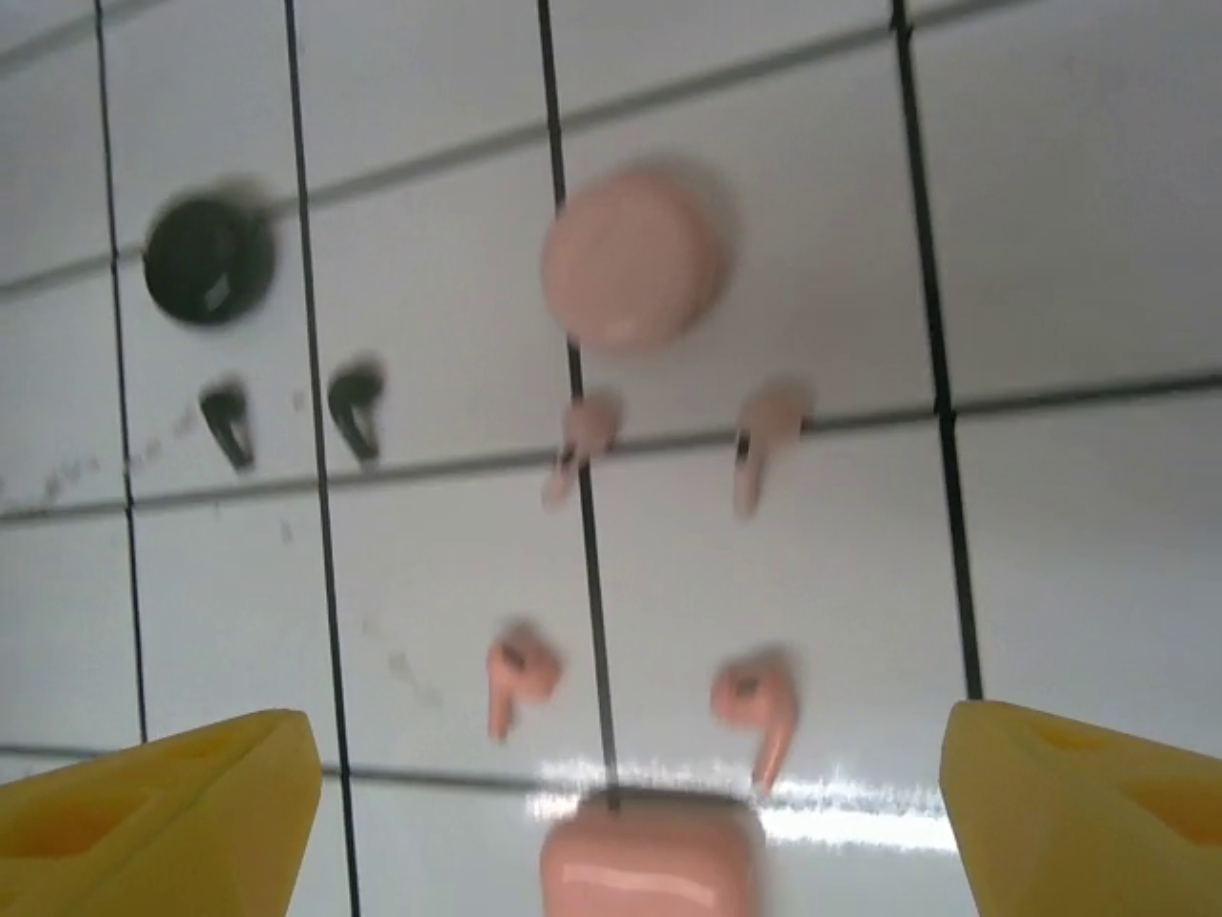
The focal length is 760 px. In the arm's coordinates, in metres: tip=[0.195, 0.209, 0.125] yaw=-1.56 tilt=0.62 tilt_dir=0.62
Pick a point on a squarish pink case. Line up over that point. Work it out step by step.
Squarish pink case: pixel (650, 864)
Going straight down, the gripper lands at: (792, 606)
Offset right in the image ≈ -0.038 m
Offset up in the image ≈ -0.069 m
Image right, in the arm's axes = (cos(yaw), sin(yaw)) = (cos(-1.56), sin(-1.56)) = (0.011, -1.000)
Image up, in the arm's axes = (-sin(yaw), cos(yaw)) = (1.000, 0.011)
Move = offset right · image right + offset up · image up = -0.038 · (0.011, -1.000) + (-0.069) · (1.000, 0.011) = (-0.069, 0.037) m
New position = tip + move = (0.195, 0.209) + (-0.069, 0.037) = (0.126, 0.246) m
Length of the move = √((-0.069)² + 0.037²) = 0.078 m
Lined up before the move (within 0.02 m)? 0.078 ≥ 0.02, so no
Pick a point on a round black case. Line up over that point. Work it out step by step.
Round black case: pixel (207, 255)
Going straight down, the gripper lands at: (792, 606)
Offset right in the image ≈ -0.193 m
Offset up in the image ≈ 0.117 m
Image right, in the arm's axes = (cos(yaw), sin(yaw)) = (cos(-1.56), sin(-1.56)) = (0.011, -1.000)
Image up, in the arm's axes = (-sin(yaw), cos(yaw)) = (1.000, 0.011)
Move = offset right · image right + offset up · image up = -0.193 · (0.011, -1.000) + 0.117 · (1.000, 0.011) = (0.115, 0.194) m
New position = tip + move = (0.195, 0.209) + (0.115, 0.194) = (0.310, 0.403) m
Length of the move = √(0.115² + 0.194²) = 0.226 m
Lined up before the move (within 0.02 m)? 0.226 ≥ 0.02, so no
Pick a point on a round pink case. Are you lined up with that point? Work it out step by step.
Round pink case: pixel (631, 258)
Going straight down, the gripper lands at: (792, 606)
Offset right in the image ≈ -0.036 m
Offset up in the image ≈ 0.093 m
Image right, in the arm's axes = (cos(yaw), sin(yaw)) = (cos(-1.56), sin(-1.56)) = (0.011, -1.000)
Image up, in the arm's axes = (-sin(yaw), cos(yaw)) = (1.000, 0.011)
Move = offset right · image right + offset up · image up = -0.036 · (0.011, -1.000) + 0.093 · (1.000, 0.011) = (0.093, 0.037) m
New position = tip + move = (0.195, 0.209) + (0.093, 0.037) = (0.288, 0.246) m
Length of the move = √(0.093² + 0.037²) = 0.100 m
Lined up (within 0.02 m)? 0.100 ≥ 0.02, so no
